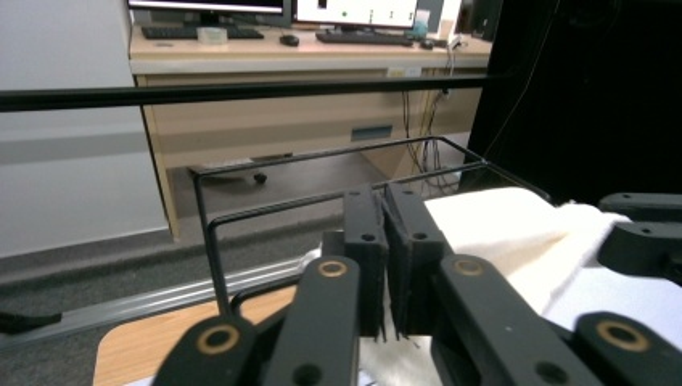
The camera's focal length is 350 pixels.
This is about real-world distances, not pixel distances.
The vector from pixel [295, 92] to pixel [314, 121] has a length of 0.46 m.
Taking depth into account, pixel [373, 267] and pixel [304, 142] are 1.45 m apart.
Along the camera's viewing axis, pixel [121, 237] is 1.31 m out.
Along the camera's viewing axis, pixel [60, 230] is 1.20 m out.
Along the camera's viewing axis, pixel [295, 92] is 1.00 m out.
